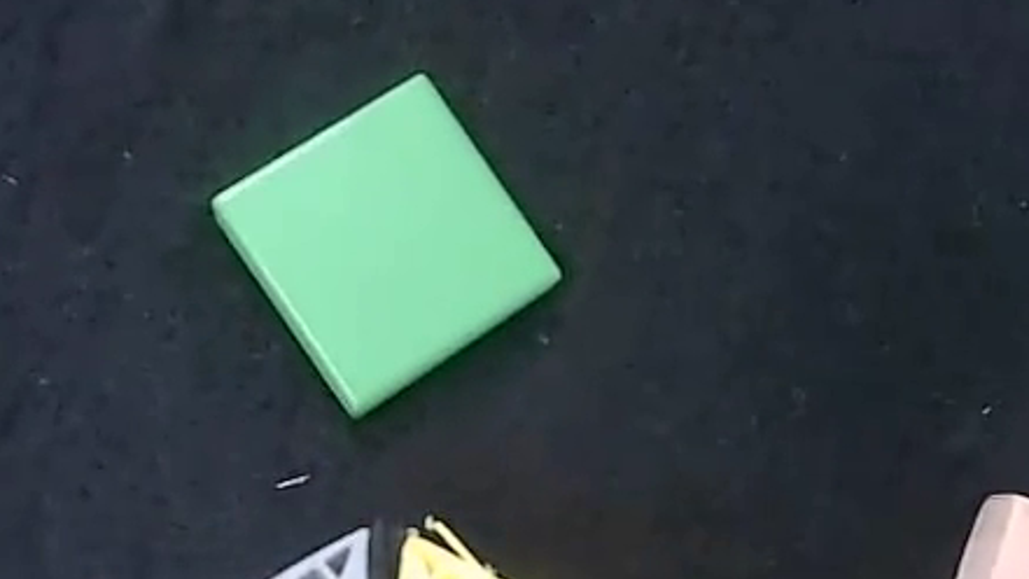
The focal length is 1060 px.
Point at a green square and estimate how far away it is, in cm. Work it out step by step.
Pixel: (388, 246)
Edge pixels: (314, 136), (459, 351)
Apparent size = sqrt((459 - 314)^2 + (351 - 136)^2) = 259 px
Real size ≈ 3.5 cm
Distance = focal length * real size / apparent size = 1060 * 3.5 / 259 = 14.3 cm
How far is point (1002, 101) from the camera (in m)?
0.166
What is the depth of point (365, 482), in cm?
14.7
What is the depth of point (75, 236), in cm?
14.6
